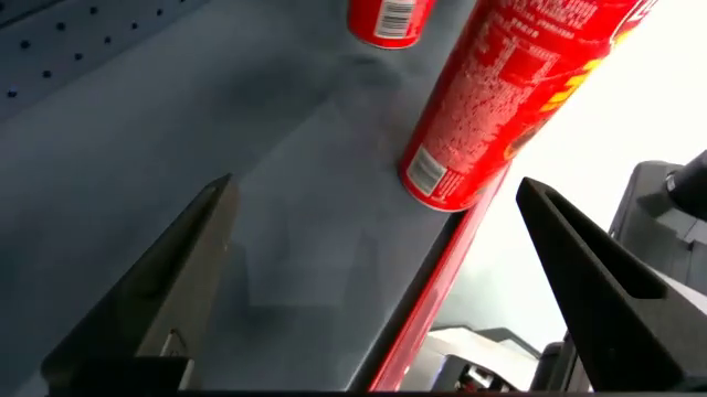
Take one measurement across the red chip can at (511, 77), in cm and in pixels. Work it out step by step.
Physical size ≈ 6.2 cm
Endpoints: (462, 33), (552, 115)
Size in pixels = sqrt((552 - 462)^2 + (115 - 33)^2) = 122 px
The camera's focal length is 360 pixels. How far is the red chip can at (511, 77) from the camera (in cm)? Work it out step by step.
Depth = focal length * physical size / size in pixels = 360 * 6.2 / 122 = 18.3 cm
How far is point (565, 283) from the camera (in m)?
0.099
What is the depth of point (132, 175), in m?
0.241
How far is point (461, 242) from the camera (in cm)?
25.8
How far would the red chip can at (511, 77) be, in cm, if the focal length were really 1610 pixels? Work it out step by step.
Depth = focal length * physical size / size in pixels = 1610 * 6.2 / 122 = 81.8 cm
